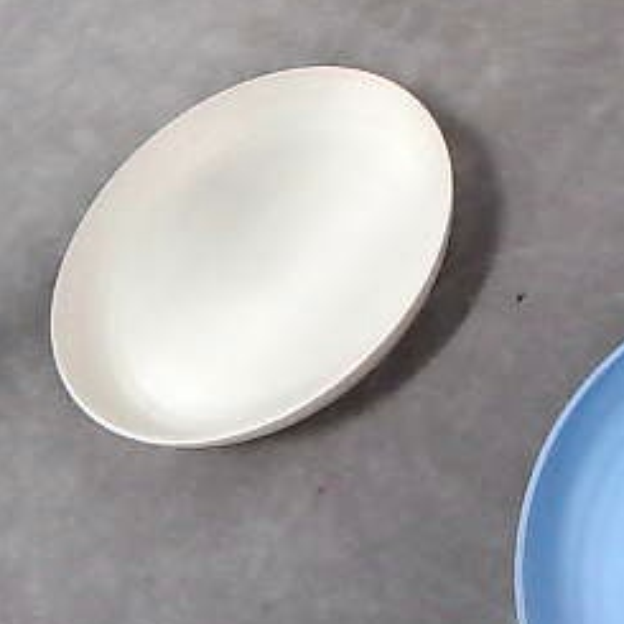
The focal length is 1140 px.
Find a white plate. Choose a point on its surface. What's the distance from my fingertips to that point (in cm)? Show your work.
Where the fingertips would meet: at (388, 524), depth ≈ 12.3 cm
White plate: at (253, 258), depth ≈ 53.0 cm
Forward = object depth − fingertip depth = 53.0 − 12.3 = 40.7 cm
Right of the fingertips ≈ -5.9 cm
Down from the fingertips ≈ -2.5 cm
Distance = √(forward² + right² + down²) = √(40.7² + (-5.9)² + (-2.5)²) = 41.2 cm
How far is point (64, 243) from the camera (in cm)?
59.6
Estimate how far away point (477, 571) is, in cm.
40.2
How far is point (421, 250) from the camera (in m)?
0.472
